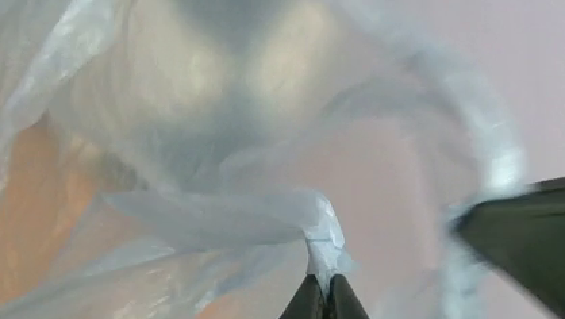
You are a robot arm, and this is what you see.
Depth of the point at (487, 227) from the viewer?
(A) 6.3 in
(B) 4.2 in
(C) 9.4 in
(A) 6.3 in
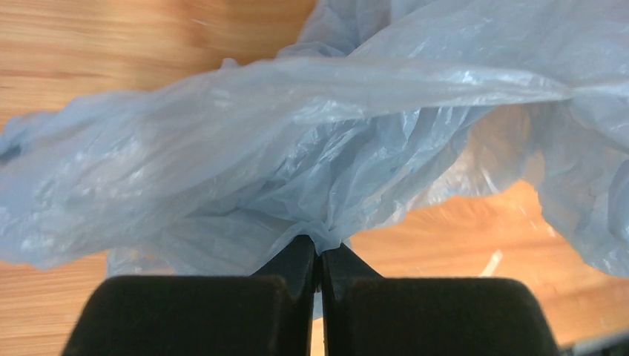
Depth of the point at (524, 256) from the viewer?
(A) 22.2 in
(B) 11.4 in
(B) 11.4 in
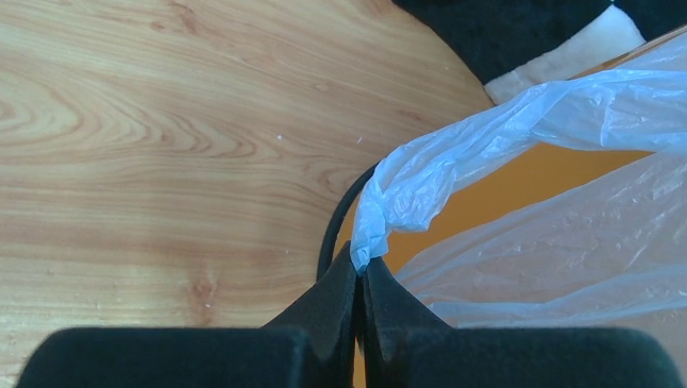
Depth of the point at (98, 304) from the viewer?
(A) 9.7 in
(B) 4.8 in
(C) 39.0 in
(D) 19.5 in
(A) 9.7 in
